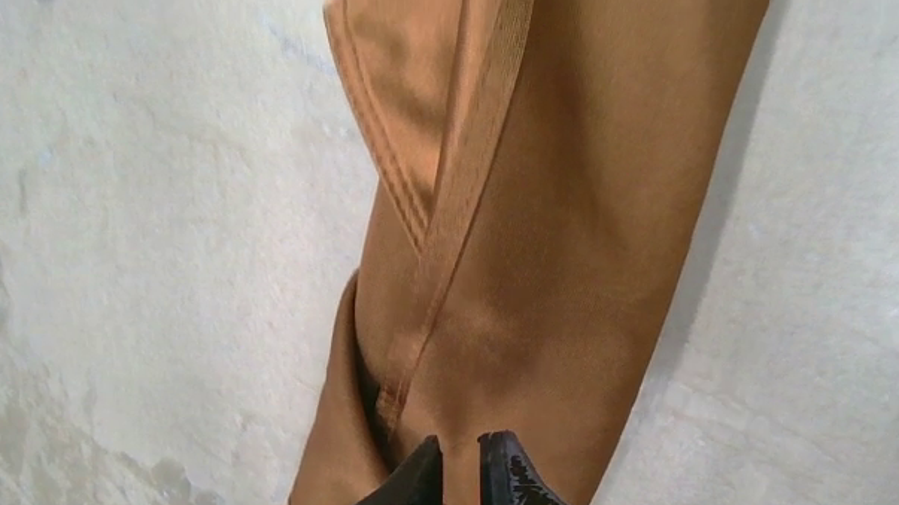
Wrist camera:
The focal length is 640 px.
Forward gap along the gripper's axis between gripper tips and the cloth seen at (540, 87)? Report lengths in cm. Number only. 5.5
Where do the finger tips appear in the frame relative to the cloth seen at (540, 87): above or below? below
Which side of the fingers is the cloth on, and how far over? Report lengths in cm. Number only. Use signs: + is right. 1.6
